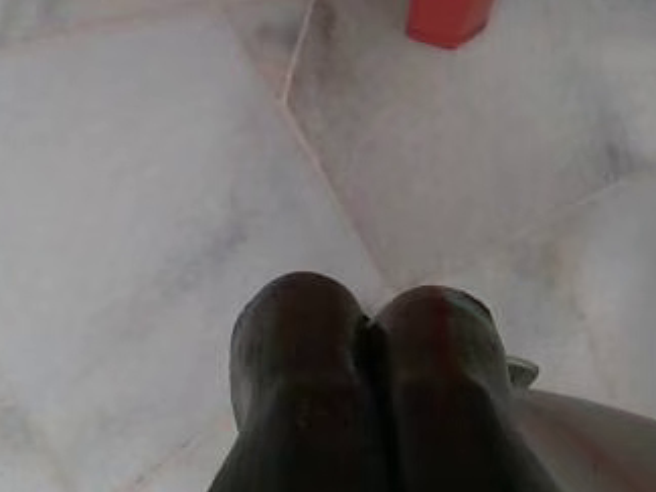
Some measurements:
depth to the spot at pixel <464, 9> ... 588 mm
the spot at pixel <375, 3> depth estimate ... 651 mm
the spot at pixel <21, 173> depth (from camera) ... 627 mm
